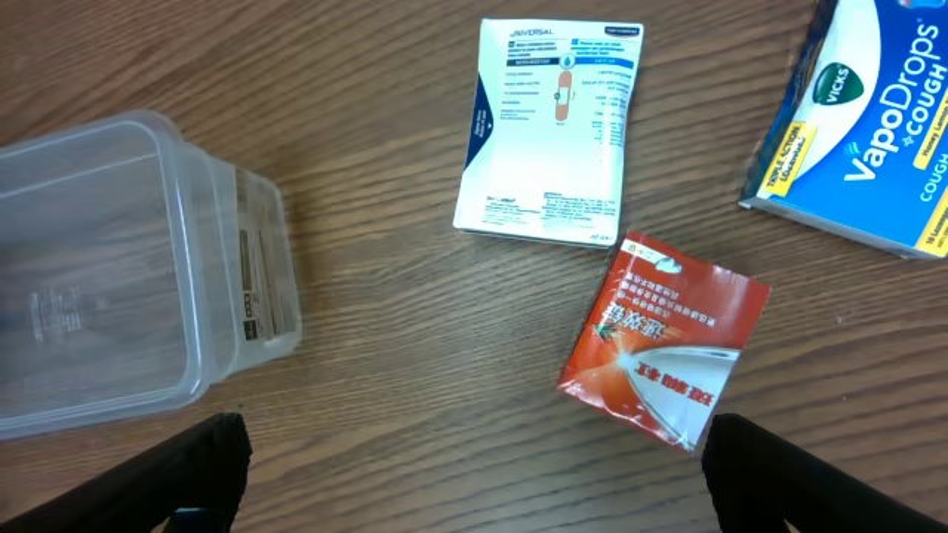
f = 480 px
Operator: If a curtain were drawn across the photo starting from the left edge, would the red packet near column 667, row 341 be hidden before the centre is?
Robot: no
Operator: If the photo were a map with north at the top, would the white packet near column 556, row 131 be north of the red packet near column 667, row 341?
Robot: yes
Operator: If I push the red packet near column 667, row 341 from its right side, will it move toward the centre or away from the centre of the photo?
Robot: toward the centre
